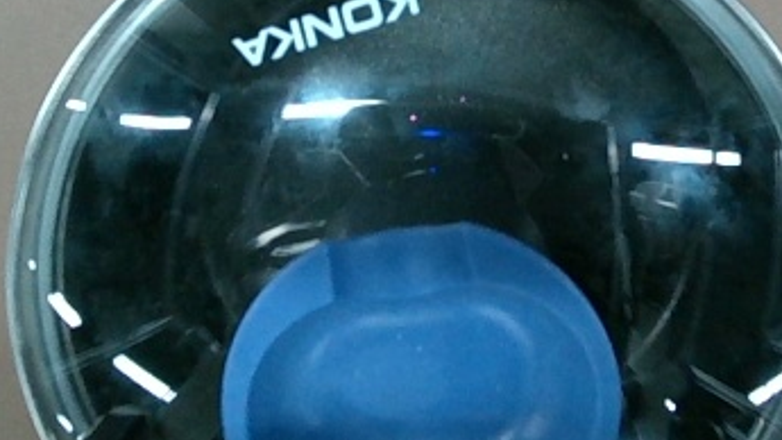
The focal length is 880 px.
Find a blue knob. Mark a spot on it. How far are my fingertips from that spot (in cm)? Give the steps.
Where the fingertips would meet: pixel (412, 435), depth ≈ 16.4 cm
Blue knob: pixel (422, 393), depth ≈ 13.3 cm
Ahead = object depth - fingertip depth = 13.3 - 16.4 = -3.1 cm
Right of the fingertips ≈ 0.4 cm
Down from the fingertips ≈ -1.8 cm
Distance = sqrt(ahead^2 + right^2 + down^2) = sqrt((-3.1)^2 + 0.4^2 + (-1.8)^2) = 3.6 cm
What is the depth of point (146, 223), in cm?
17.8
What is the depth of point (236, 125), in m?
0.176
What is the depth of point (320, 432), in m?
0.133
